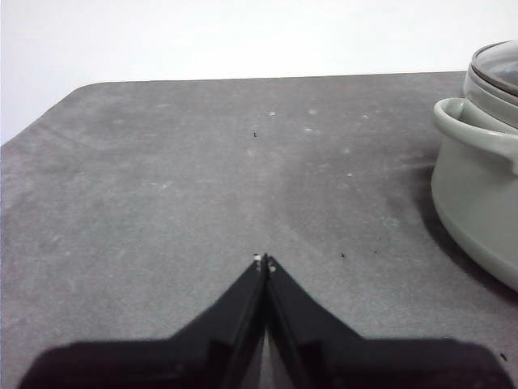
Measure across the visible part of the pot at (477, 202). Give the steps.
Actual span: about 16.6 cm
Opposite edges: (474, 53), (474, 261)
Span in pixels = 261 - 53 = 208 px
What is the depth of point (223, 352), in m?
0.064
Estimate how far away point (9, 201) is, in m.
0.396
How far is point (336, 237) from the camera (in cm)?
33.1
